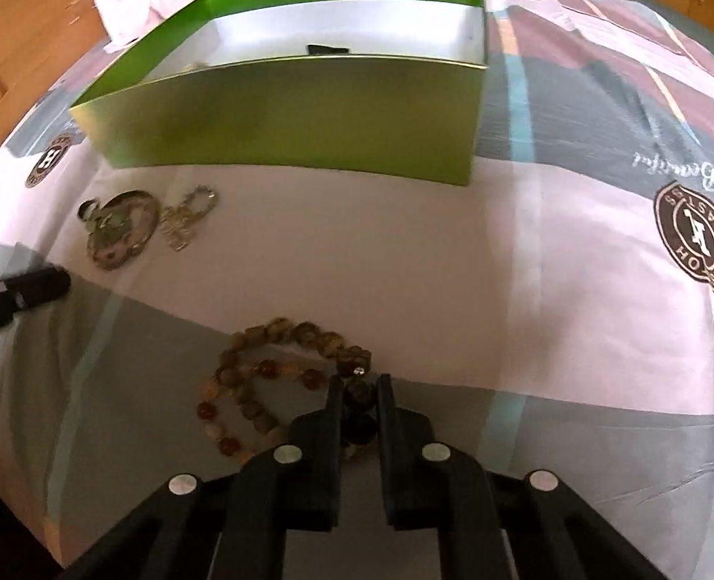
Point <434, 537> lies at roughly 4 inches from the camera.
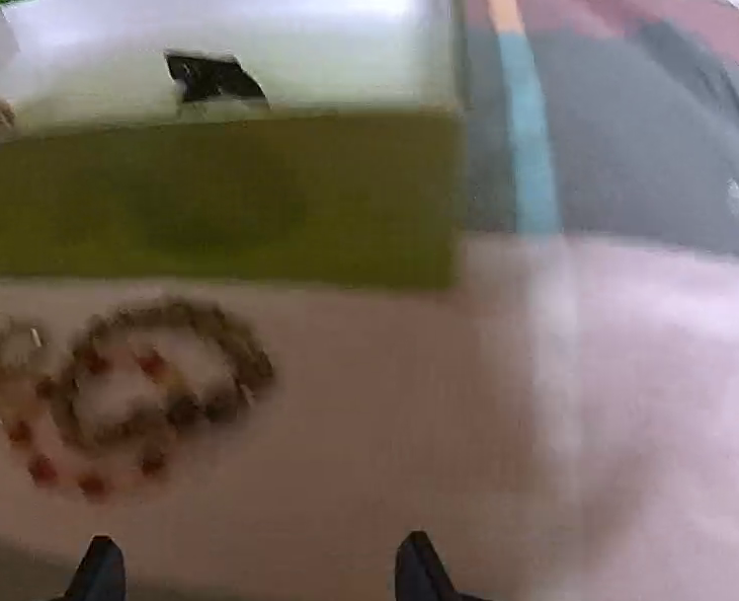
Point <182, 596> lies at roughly 6 inches from the camera.
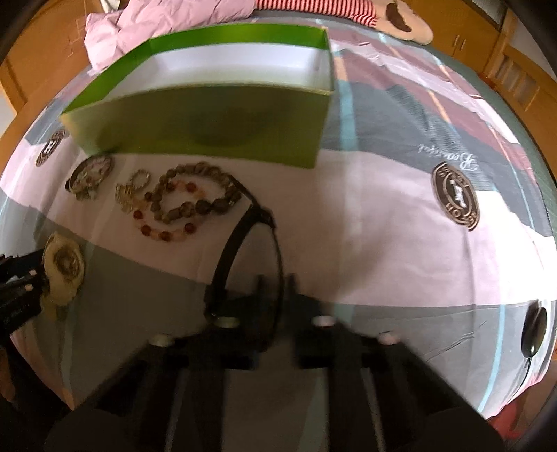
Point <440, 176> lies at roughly 7 inches from the camera.
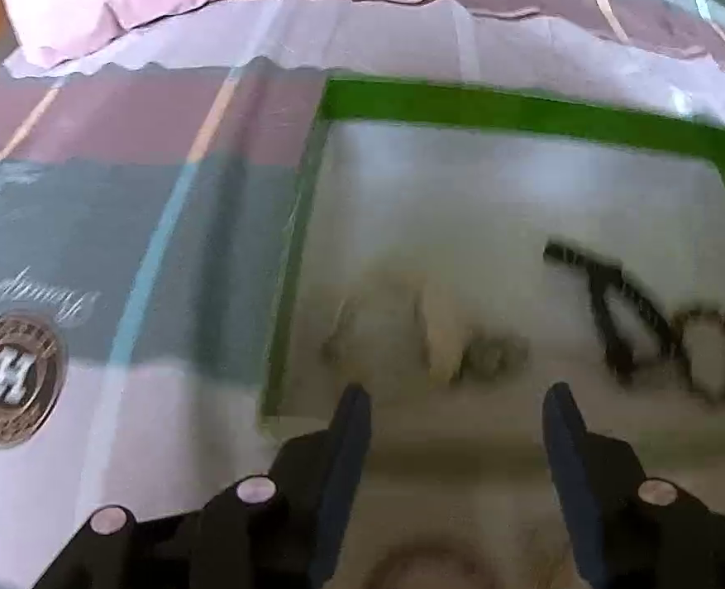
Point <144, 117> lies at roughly 14 inches from the camera.
